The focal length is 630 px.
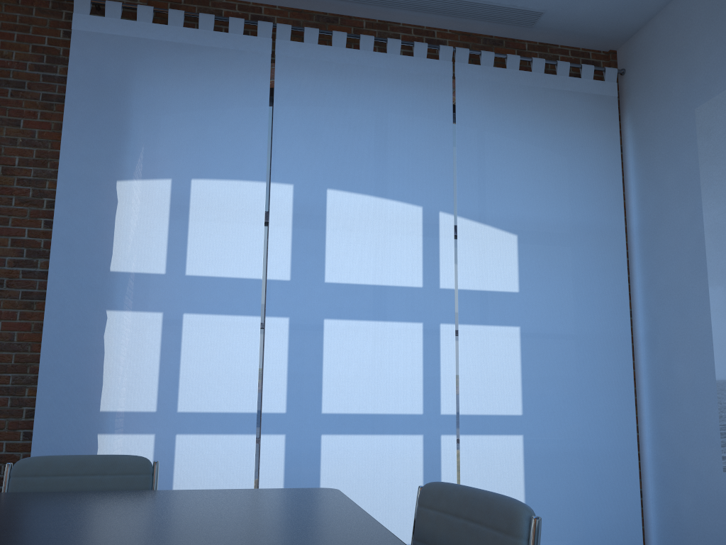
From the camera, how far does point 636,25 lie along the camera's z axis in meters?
4.79

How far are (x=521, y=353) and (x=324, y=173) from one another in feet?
6.17

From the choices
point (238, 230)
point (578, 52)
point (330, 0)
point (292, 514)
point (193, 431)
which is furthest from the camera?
point (578, 52)

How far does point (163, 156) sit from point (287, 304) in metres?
1.27

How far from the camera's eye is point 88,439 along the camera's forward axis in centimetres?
379

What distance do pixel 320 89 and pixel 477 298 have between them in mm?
1854

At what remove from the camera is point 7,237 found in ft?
12.9

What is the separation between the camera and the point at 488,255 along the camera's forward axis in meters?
4.52

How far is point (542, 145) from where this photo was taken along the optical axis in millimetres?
4760

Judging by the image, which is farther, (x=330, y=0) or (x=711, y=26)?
(x=330, y=0)

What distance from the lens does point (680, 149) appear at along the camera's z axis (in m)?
4.34

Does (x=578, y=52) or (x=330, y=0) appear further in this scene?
(x=578, y=52)

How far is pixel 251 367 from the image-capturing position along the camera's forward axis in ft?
13.3

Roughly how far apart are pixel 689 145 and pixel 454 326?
78.6 inches

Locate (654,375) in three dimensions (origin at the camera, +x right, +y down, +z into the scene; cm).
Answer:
(208, 56, 450)

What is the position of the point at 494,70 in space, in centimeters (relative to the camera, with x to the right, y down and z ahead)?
(100, -172, 478)

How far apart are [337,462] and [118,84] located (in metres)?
2.88

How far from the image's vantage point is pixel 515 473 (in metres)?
4.31

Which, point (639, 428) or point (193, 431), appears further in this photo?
point (639, 428)

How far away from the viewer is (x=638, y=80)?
190 inches

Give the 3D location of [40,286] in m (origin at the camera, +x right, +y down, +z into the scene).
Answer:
(-2.03, -0.07, 3.94)

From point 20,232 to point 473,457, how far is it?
329cm

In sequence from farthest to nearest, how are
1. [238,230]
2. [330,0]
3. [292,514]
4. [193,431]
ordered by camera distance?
[330,0] → [238,230] → [193,431] → [292,514]
